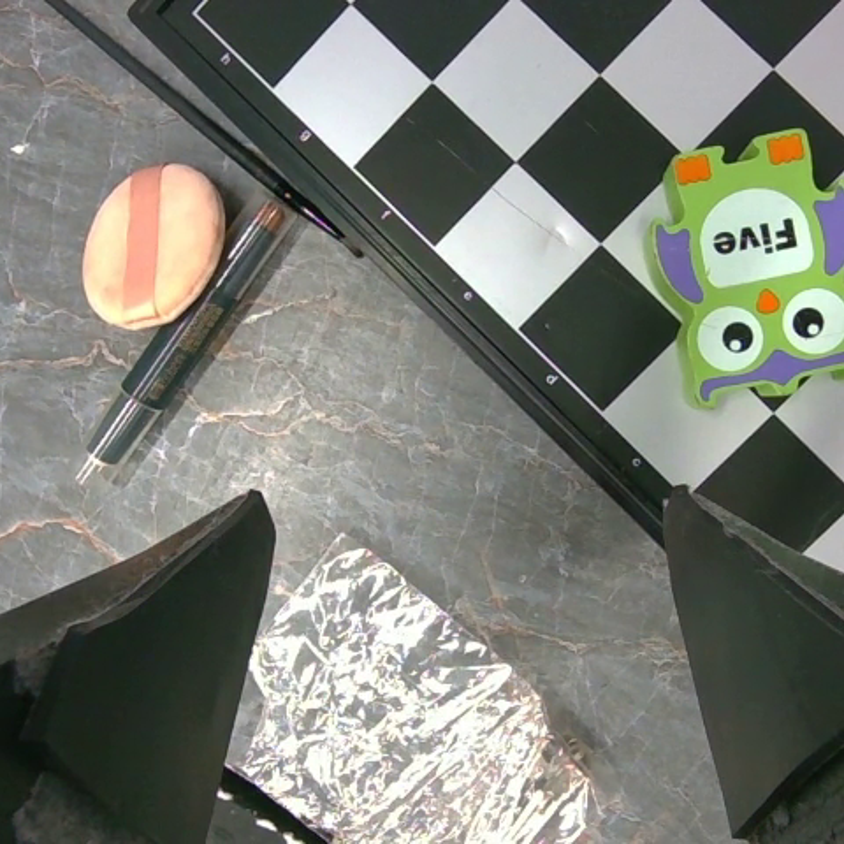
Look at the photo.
* **the green owl block lateral side relative to the gripper:** right
* **end effector approach distance the green owl block (millimeters):** 84
